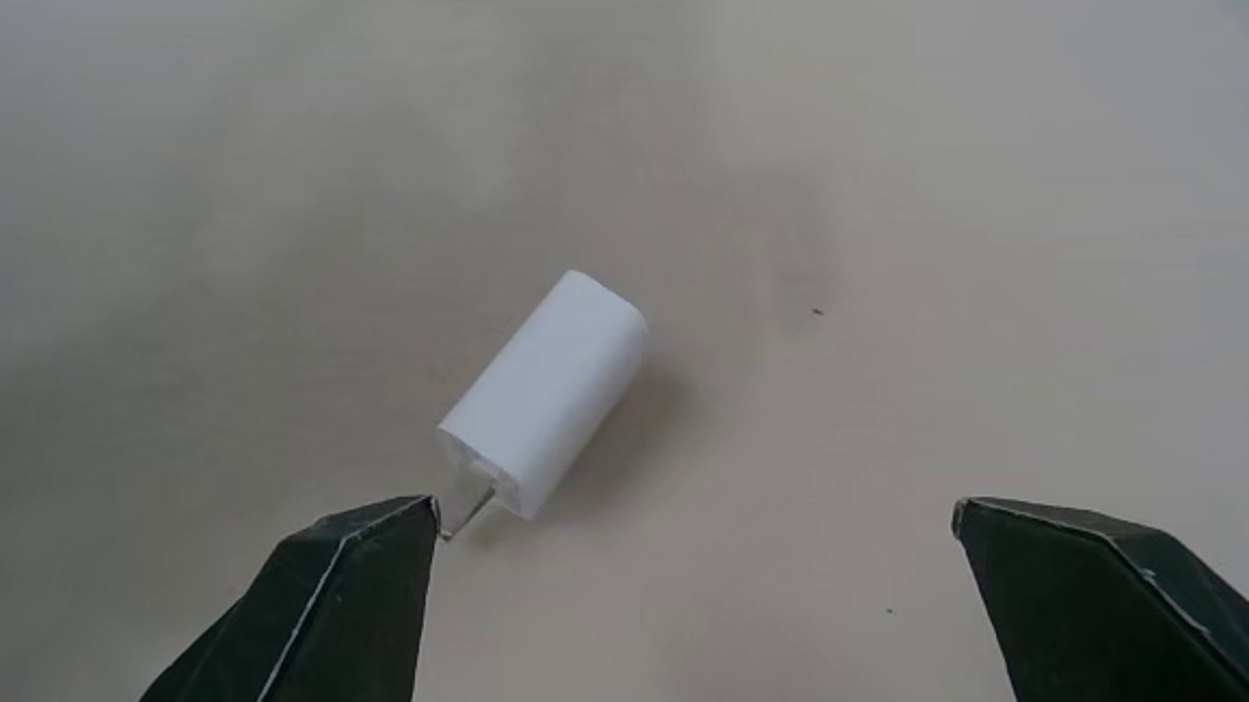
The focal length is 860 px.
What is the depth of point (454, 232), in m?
0.225
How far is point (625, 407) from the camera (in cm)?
21.2
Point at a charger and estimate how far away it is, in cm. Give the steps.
Location: (545, 392)
Edges: (478, 376), (580, 452)
Span in pixels = √((580 - 478)² + (452 - 376)²) = 127 px
Actual span ≈ 2.7 cm
Distance from the camera = focal length · actual span / span in pixels = 860 · 2.7 / 127 = 18.3 cm
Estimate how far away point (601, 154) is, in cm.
23.9
